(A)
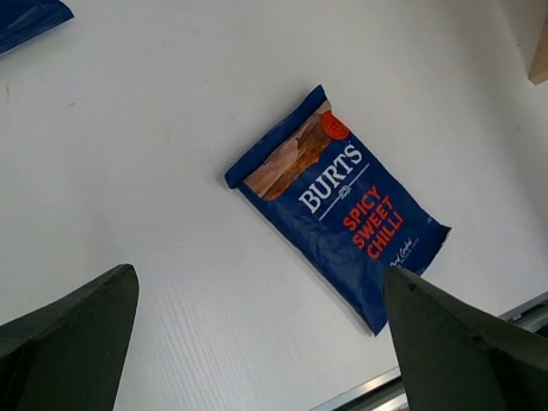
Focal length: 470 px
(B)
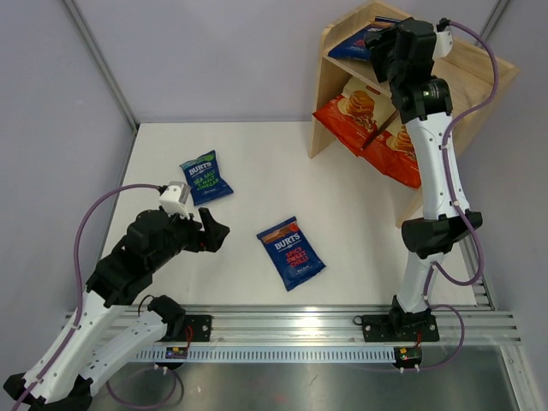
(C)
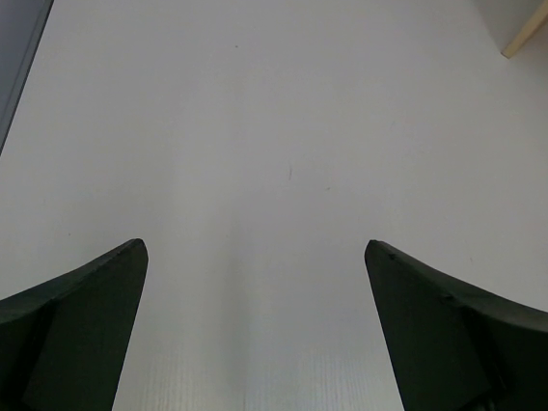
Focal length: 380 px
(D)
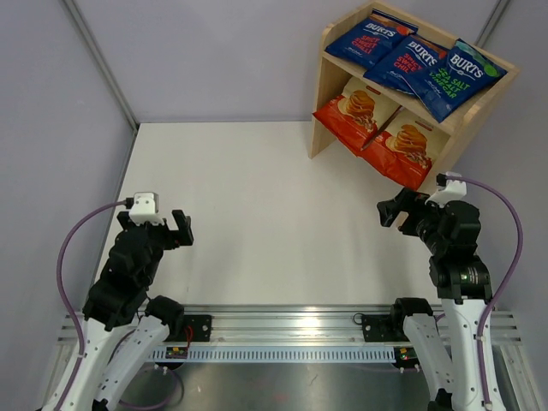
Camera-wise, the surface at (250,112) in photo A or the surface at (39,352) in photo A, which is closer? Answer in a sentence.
In the comparison between the surface at (250,112) in photo A and the surface at (39,352) in photo A, the closer to the camera is the surface at (39,352) in photo A.
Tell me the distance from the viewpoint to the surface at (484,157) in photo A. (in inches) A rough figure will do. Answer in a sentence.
The depth of the surface at (484,157) in photo A is 21 in.
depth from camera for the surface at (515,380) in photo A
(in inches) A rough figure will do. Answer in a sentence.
Along the camera's viewing axis, the surface at (515,380) in photo A is 3 in out.
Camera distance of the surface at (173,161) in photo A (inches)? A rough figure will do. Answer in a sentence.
The surface at (173,161) in photo A sits 15 in from the camera.
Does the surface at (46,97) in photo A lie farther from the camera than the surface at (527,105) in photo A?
No
